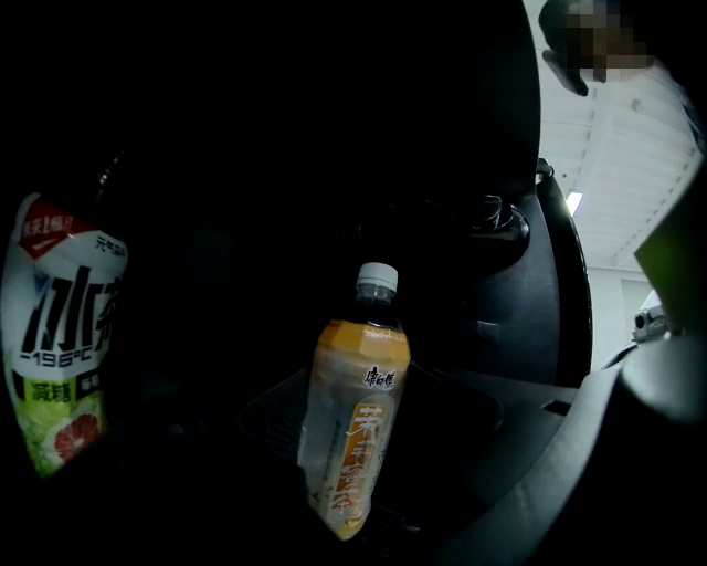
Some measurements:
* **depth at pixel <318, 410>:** 8.0 centimeters.
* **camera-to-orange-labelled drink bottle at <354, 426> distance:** 7.0 centimeters.
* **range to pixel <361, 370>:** 7.5 centimeters.
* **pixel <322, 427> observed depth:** 7.7 centimeters.
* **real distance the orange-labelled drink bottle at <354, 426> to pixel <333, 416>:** 1.2 centimeters.
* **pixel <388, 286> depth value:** 9.5 centimeters.
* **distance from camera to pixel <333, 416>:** 7.5 centimeters.
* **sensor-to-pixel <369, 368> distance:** 7.5 centimeters.
